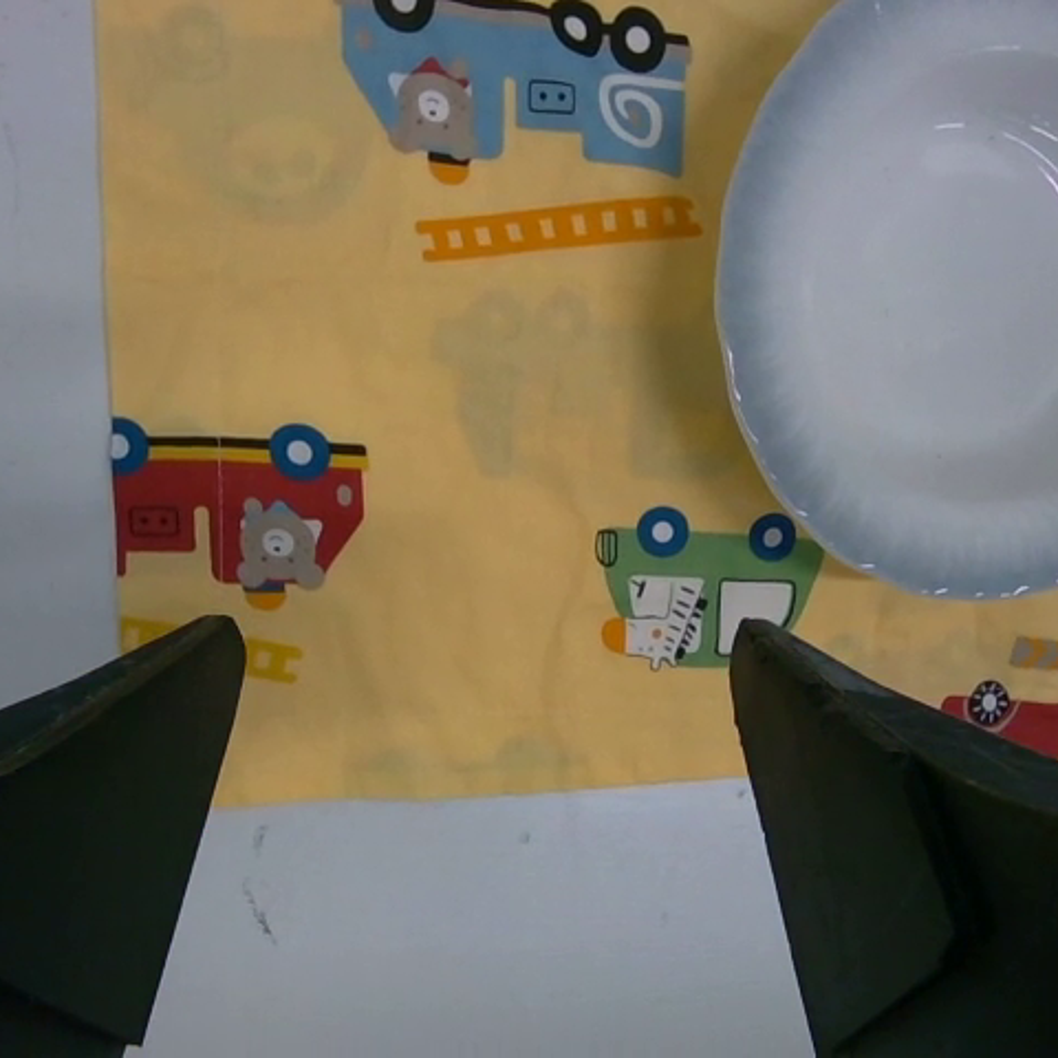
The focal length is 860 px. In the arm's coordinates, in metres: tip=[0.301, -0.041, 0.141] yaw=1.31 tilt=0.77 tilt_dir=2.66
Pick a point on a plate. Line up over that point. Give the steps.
Plate: at (966, 274)
Spot straight below the gripper: (413, 536)
Error right in the image ≈ 0.191 m
Error up in the image ≈ 0.086 m
Image right, in the arm's axes = (cos(yaw), sin(yaw)) = (cos(1.31), sin(1.31)) = (0.258, 0.966)
Image up, in the arm's axes = (-sin(yaw), cos(yaw)) = (-0.966, 0.258)
Move = error right × image right + error up × image up = 0.191 × (0.258, 0.966) + 0.086 × (-0.966, 0.258) = (-0.034, 0.207) m
Goal = tip + move = (0.301, -0.041) + (-0.034, 0.207) = (0.267, 0.166) m
Length of the move = √((-0.034)² + 0.207²) = 0.210 m
Already lined up (within 0.02 m)? 0.210 ≥ 0.02, so no
